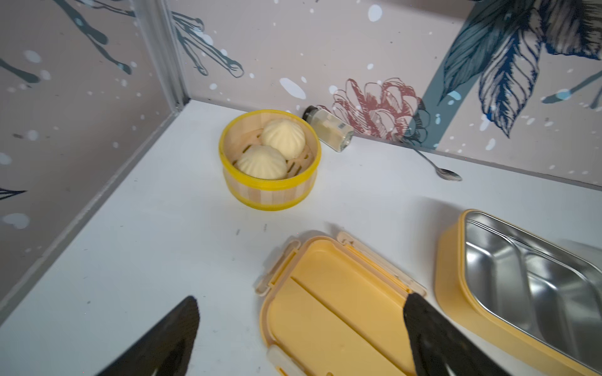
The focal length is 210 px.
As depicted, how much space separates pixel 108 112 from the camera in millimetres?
363

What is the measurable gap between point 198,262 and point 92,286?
0.388 feet

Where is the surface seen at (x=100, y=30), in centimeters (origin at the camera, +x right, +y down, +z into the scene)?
(-30.8, -22.2, 32.5)

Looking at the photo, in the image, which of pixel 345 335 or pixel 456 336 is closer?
pixel 456 336

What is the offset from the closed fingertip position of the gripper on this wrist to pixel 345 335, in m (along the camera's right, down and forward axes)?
(0.052, 0.111, 0.145)

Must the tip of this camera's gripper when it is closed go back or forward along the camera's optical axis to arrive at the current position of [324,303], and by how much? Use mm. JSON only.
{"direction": "forward", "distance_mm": 175}

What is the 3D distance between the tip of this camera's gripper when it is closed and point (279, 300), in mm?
177

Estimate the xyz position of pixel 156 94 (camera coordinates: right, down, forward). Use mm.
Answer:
(-313, -183, 460)

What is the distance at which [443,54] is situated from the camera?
398mm

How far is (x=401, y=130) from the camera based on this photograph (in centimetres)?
50.8

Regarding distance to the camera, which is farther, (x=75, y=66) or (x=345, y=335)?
(x=75, y=66)

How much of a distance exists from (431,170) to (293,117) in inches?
12.18

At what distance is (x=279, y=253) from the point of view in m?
0.304

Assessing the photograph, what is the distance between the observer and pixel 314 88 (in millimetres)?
472

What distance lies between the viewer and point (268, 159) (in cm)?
30.7

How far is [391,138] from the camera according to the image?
522mm

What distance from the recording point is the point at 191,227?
1.017ft

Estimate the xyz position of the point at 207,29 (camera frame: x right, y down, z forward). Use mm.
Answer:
(-185, -288, 420)

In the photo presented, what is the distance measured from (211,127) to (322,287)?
0.354 metres

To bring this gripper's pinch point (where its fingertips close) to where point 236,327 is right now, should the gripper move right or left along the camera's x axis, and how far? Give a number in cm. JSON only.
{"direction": "left", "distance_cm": 7.4}

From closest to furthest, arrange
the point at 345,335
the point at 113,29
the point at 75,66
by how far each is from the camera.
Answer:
the point at 345,335, the point at 75,66, the point at 113,29

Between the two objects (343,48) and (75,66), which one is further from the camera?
(343,48)

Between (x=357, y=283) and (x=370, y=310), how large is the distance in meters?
0.032

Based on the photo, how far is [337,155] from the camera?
0.435 meters

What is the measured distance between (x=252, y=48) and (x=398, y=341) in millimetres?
523

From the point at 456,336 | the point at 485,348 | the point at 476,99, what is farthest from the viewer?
the point at 476,99
